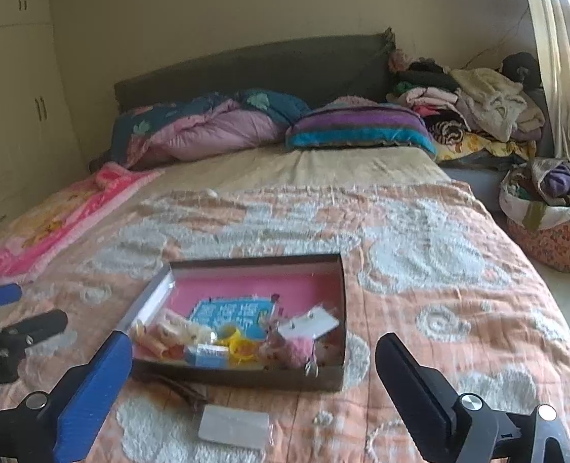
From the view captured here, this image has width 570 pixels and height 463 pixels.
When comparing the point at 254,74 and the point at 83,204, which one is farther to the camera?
the point at 254,74

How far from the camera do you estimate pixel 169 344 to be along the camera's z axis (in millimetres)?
373

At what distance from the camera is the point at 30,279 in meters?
0.597

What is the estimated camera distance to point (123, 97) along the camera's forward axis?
2157 mm

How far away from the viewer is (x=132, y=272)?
1.872 feet

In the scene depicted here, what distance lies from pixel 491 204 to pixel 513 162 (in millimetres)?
278

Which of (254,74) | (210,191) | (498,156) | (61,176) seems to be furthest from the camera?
(61,176)

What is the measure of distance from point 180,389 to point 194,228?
1.535 feet

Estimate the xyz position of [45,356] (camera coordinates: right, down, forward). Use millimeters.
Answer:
(-378, 196, 355)

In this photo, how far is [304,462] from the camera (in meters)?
0.232

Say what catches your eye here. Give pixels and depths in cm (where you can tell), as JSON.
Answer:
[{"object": "dark hair clip", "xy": [175, 387], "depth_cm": 29.4}, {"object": "small clear bag", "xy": [235, 426]}]

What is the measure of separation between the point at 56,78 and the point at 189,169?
7.512 feet

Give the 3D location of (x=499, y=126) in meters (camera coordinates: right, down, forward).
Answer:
(1.140, -0.561, 1.279)

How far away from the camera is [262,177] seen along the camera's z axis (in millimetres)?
1041

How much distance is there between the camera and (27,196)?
1.948 metres

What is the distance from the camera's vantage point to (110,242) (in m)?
0.718

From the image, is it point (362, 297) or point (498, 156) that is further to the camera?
point (498, 156)

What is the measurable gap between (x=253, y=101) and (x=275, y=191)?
74.9 cm
